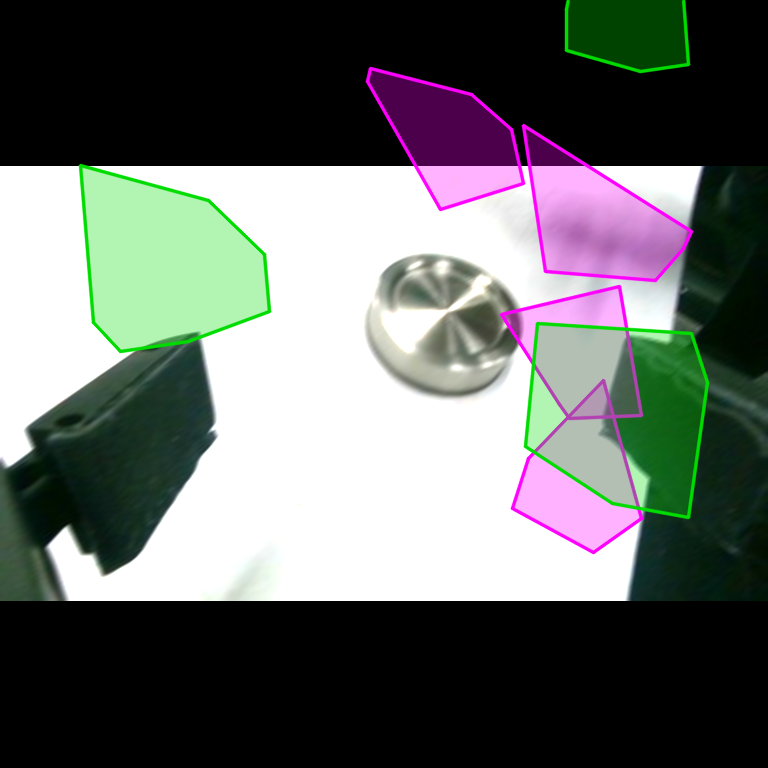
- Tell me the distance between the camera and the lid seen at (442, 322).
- Close to 180 mm.
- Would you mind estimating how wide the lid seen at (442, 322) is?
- Best guess: 68 mm.
